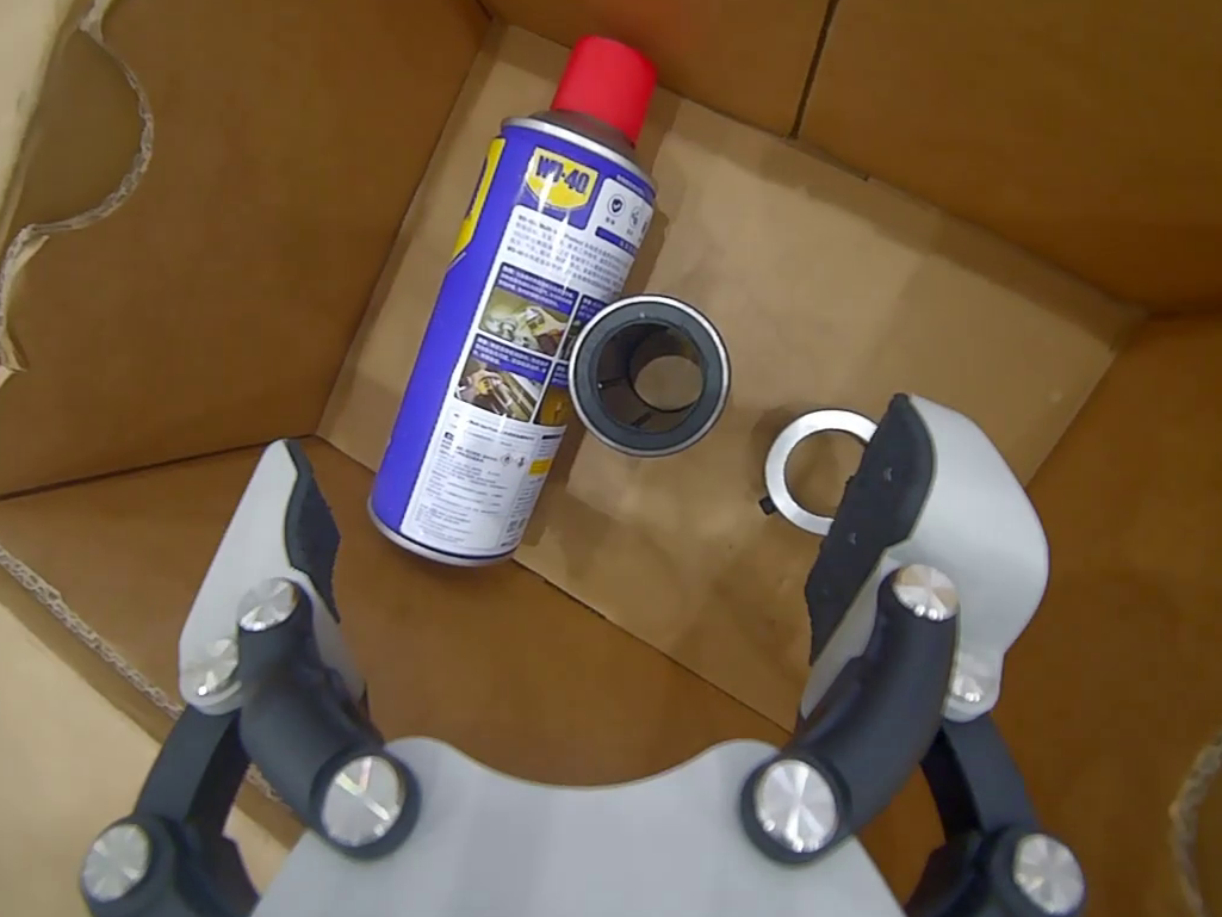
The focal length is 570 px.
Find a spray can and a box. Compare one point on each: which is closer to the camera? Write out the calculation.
Spray can: at (519, 328), depth ≈ 19.1 cm
Box: at (216, 101), depth ≈ 16.1 cm
Compare the depths: 16.1 < 19.1
Answer: box
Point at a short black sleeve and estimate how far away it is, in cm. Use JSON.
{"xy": [651, 379], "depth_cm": 24.8}
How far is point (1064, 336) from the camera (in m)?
0.209
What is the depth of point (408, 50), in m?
0.213
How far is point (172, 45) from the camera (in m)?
0.142
